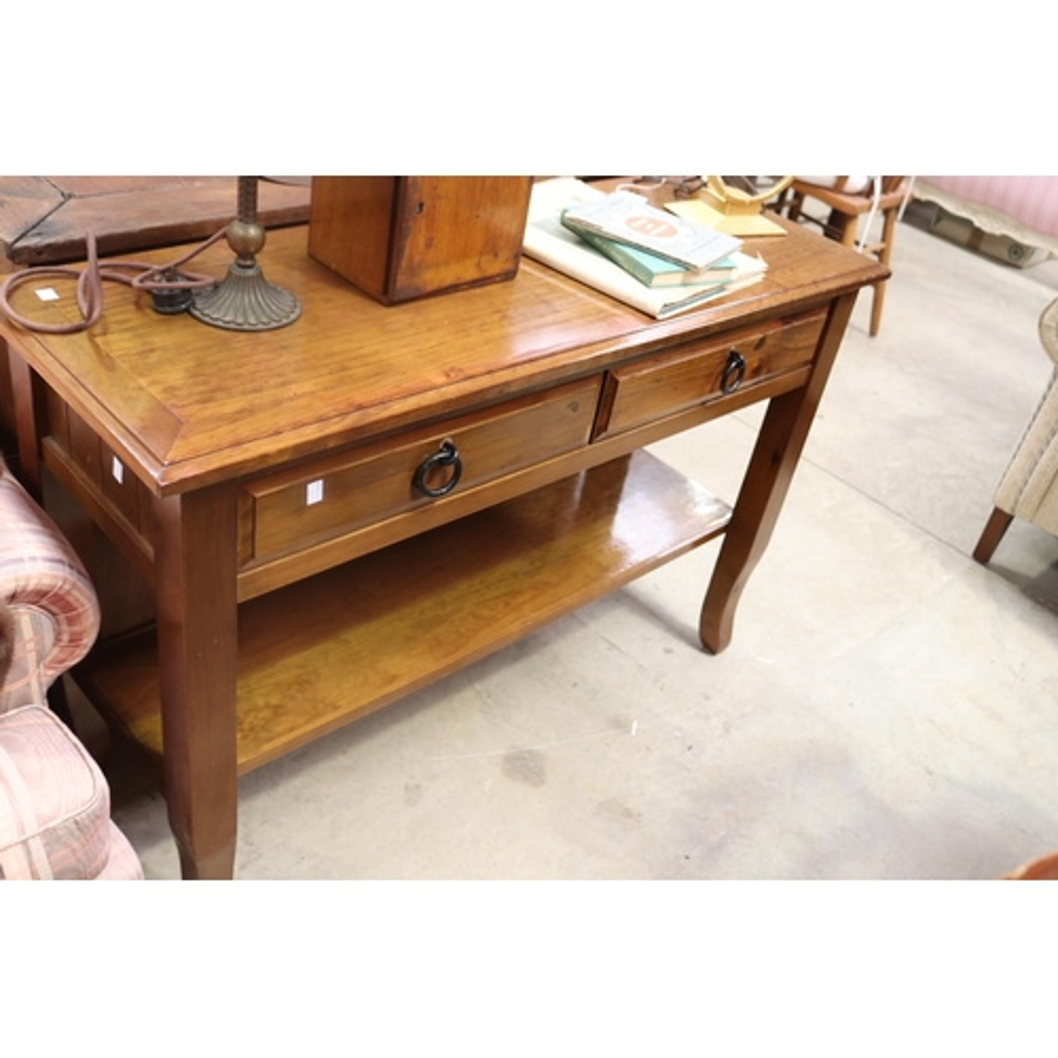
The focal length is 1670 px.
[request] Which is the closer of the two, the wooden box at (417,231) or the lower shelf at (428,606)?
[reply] wooden box
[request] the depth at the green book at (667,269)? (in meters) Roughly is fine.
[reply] 2.3
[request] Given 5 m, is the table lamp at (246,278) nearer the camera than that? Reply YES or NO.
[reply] YES
